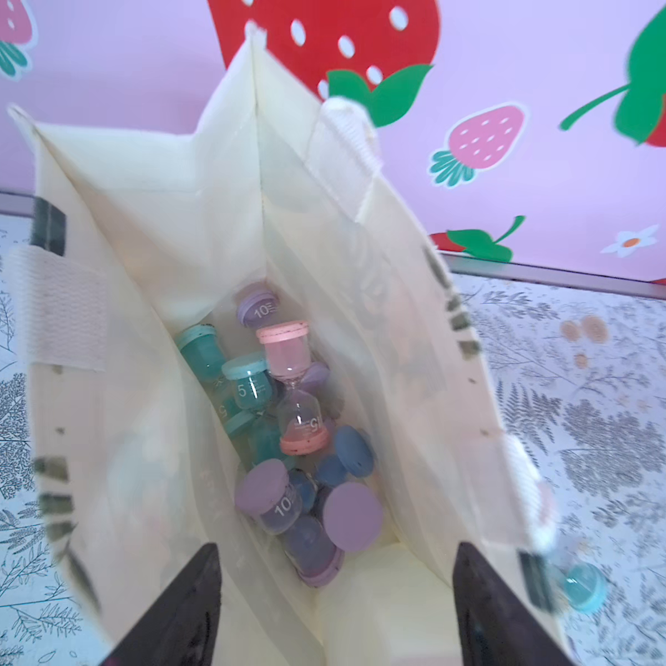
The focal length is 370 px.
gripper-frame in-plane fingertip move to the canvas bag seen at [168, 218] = left: 3.4 inches, then up: 2.2 inches
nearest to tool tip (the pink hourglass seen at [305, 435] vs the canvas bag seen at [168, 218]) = the canvas bag
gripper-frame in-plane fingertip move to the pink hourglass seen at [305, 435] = left: 1.1 inches, then down: 4.1 inches
